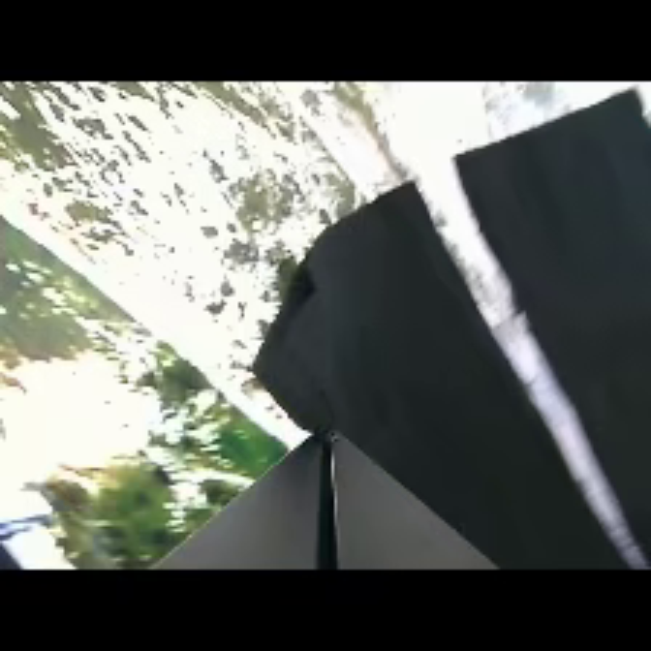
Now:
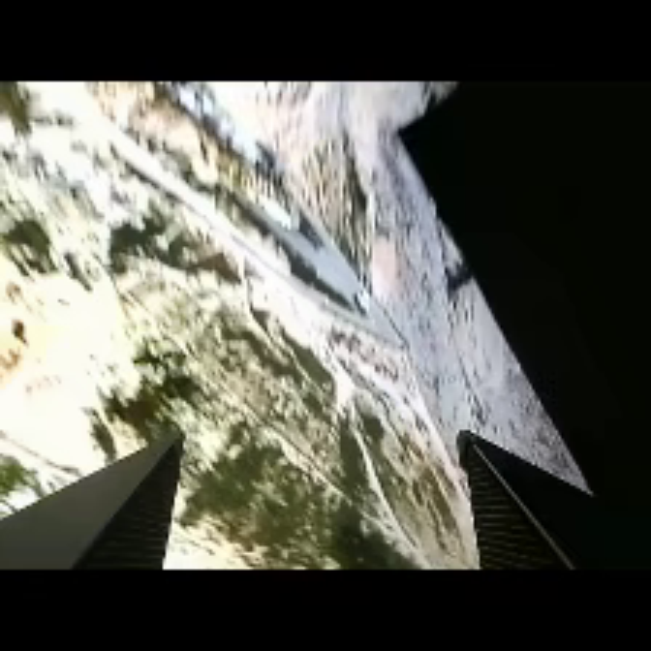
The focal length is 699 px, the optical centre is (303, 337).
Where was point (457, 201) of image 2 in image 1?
[525, 280]
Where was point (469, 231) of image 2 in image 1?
[535, 306]
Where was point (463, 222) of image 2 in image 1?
[530, 298]
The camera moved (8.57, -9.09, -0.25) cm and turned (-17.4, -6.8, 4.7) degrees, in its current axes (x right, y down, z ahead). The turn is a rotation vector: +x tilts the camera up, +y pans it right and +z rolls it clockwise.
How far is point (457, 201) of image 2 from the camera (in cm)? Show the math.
In image 1: (525, 280)
Lens distortion: small
With the camera's turn undone = (525, 280) rotated by (17.4, 6.8, -4.7) degrees = (628, 20)
Shift in y = 20 − 201 = -181 px
Pixels from centre = 20 − 337 = -317 px
Depth = (focal length × move down − pixels from centre × move ahead) ÷ shift = (699 × (-9.09) − (-317) × (-0.25)) ÷ (-181) = (-6353.91 − 79.25) ÷ (-181) = -6433.16 ÷ (-181) = 35.5 cm
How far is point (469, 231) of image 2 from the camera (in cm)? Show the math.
In image 1: (535, 306)
Lens distortion: small
With the camera's turn undone = (535, 306) rotated by (17.4, 6.8, -4.7) degrees = (639, 50)
Shift in y = 50 − 231 = -181 px
Pixels from centre = 50 − 337 = -287 px
Depth = (focal length × move down − pixels from centre × move ahead) ÷ shift = (699 × (-9.09) − (-287) × (-0.25)) ÷ (-181) = (-6353.91 − 71.75) ÷ (-181) = -6425.66 ÷ (-181) = 35.5 cm
